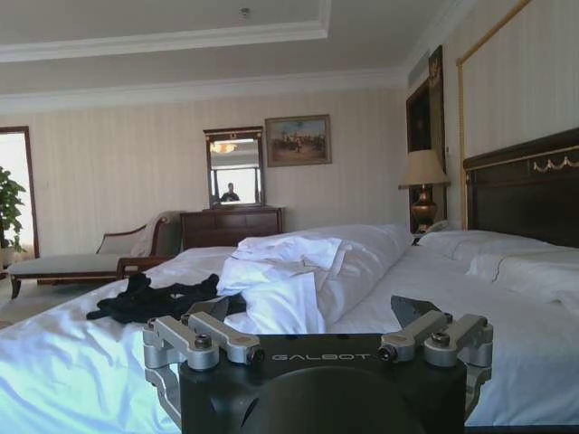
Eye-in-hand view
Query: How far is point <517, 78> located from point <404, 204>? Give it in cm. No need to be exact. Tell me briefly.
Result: Best guess: 241 cm.
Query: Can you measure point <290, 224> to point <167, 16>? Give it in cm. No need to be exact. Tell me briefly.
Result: Roughly 252 cm in a straight line.
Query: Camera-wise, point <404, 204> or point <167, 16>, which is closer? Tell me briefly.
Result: Point <167, 16>, it seems.
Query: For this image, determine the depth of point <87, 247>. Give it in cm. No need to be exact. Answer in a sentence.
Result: Its depth is about 460 cm.
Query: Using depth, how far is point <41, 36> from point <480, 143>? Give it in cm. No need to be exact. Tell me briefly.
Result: Straight line: 392 cm.
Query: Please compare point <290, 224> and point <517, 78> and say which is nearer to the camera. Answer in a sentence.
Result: Point <517, 78> is closer.
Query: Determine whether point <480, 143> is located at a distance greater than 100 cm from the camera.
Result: yes
